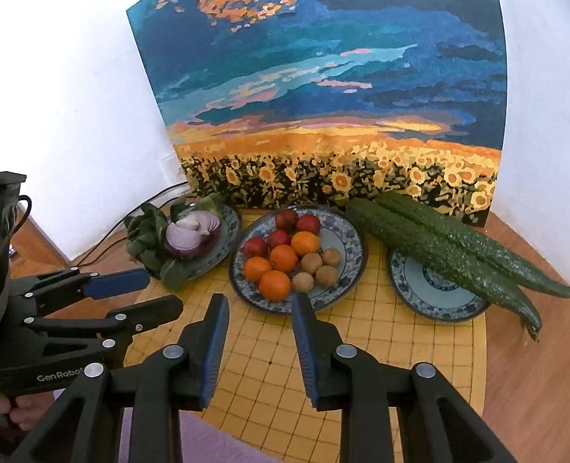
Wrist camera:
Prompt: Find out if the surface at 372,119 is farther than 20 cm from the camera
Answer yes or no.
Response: yes

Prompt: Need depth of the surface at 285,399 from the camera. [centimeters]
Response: 22.4 cm

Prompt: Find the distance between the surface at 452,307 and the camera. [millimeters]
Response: 240 mm

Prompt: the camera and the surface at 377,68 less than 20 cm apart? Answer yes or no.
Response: no

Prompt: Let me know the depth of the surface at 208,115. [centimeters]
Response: 35.3 cm

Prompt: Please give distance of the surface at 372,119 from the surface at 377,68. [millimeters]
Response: 63 mm

